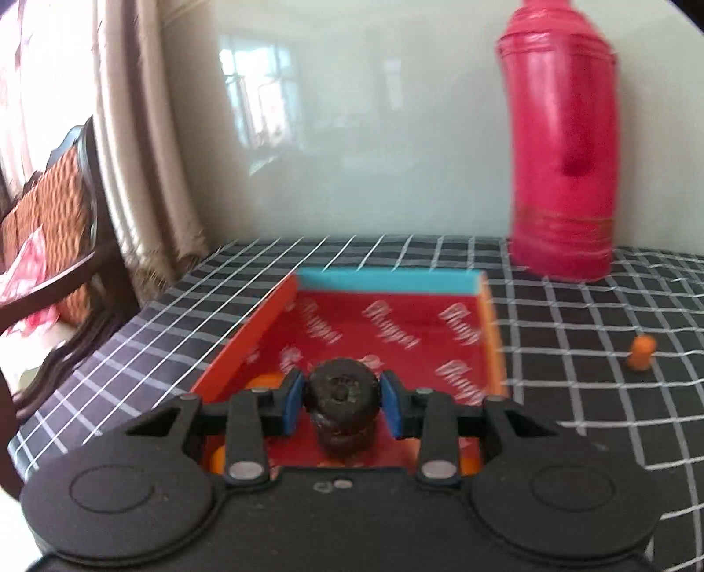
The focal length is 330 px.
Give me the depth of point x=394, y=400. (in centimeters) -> I'd estimate 10.5 cm.
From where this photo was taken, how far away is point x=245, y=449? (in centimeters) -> 6.6 cm or so.
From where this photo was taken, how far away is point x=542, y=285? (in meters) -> Estimated at 0.315 m.
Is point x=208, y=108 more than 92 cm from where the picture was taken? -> no
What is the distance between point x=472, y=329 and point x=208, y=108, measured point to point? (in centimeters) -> I'd say 59.4 cm.
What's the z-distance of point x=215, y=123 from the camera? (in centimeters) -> 52.8 cm, roughly.
